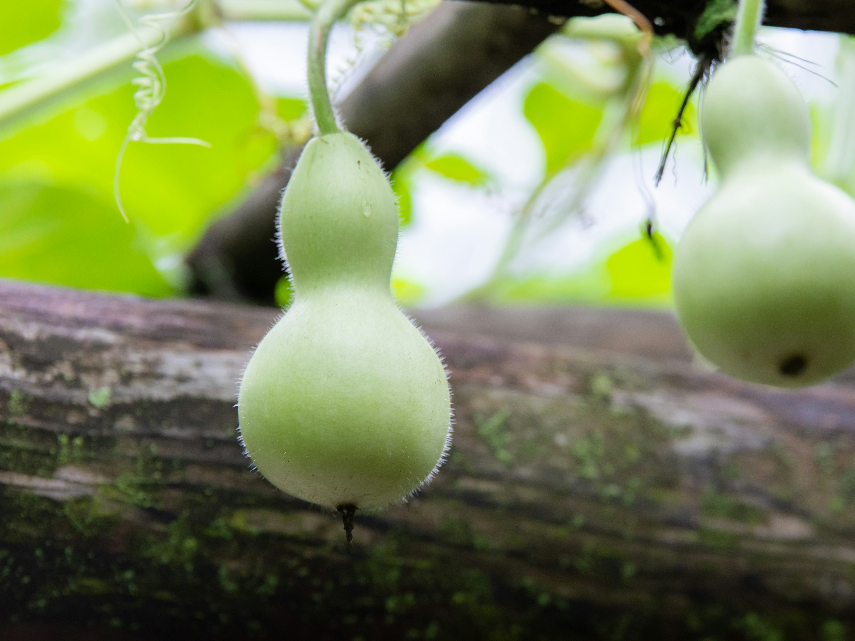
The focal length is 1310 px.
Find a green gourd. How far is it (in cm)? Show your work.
Position in the image: (343, 345)
Endpoints: (327, 34), (348, 522)
Span in the image = √((348 - 327)² + (522 - 34)²) = 488 px
True span ≈ 10.2 cm
Depth = focal length · true span / span in the image = 1310 · 10.2 / 488 = 27.4 cm
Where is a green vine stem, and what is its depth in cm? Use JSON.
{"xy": [318, 55], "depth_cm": 29.7}
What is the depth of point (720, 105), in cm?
28.3
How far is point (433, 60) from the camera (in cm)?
39.8
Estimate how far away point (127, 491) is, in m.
0.359
